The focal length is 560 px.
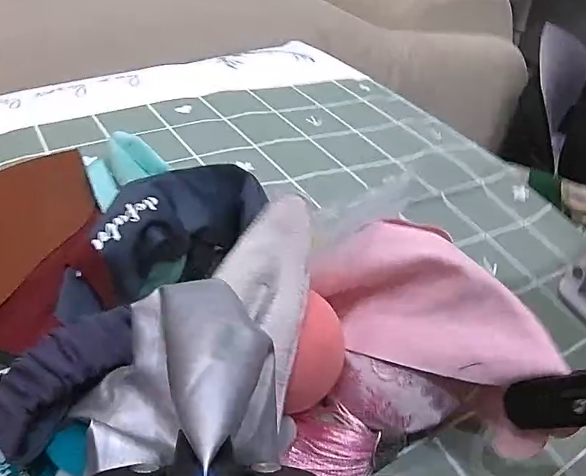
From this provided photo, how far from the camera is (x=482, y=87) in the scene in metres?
0.834

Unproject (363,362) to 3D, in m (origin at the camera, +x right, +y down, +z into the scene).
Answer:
(0.028, 0.048, 0.214)

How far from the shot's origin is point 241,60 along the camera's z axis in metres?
0.539

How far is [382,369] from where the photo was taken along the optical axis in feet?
0.689

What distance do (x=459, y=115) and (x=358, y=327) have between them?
687 mm

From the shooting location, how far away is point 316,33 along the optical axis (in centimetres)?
68.7

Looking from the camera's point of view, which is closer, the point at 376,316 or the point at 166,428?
the point at 166,428

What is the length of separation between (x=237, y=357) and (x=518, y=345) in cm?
11.4

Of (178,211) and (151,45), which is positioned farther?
(151,45)

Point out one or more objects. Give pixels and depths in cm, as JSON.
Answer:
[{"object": "navy garment", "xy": [193, 230], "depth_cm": 24.8}, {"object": "silver-grey cloth", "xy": [215, 357], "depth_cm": 13.5}, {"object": "beige sofa", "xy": [132, 8], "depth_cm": 64.6}, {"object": "salmon ball", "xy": [316, 351], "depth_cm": 19.8}, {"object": "green grid mat", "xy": [357, 142], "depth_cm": 42.7}, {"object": "brown card", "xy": [13, 239], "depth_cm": 22.7}]

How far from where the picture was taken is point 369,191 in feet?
1.213

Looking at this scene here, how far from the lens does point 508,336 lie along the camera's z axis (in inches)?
7.76

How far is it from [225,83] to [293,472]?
1.418ft

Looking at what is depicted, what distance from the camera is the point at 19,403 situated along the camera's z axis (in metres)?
0.158

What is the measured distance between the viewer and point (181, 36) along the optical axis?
594 millimetres

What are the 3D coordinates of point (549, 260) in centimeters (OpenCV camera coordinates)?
(17.1, 1.0, 34.3)

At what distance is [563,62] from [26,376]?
2.949 feet

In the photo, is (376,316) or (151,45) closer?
(376,316)
